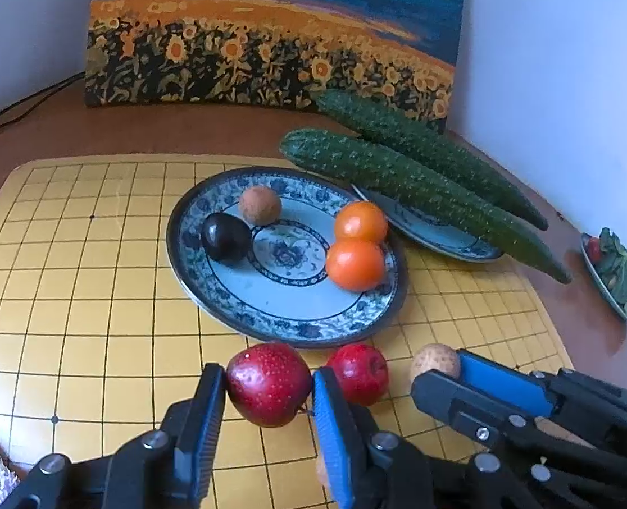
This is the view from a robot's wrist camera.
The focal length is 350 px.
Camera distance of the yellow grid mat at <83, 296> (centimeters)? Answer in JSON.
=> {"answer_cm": 15.1}
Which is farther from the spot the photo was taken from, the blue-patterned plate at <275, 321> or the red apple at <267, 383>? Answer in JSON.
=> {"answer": "blue-patterned plate"}
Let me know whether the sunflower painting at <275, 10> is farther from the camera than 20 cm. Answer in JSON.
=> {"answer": true}
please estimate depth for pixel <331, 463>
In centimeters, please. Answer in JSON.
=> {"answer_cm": 7.9}
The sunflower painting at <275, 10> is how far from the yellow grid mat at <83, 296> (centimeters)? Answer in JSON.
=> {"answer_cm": 36.0}
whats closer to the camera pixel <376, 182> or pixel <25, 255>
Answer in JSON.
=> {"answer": "pixel <25, 255>"}
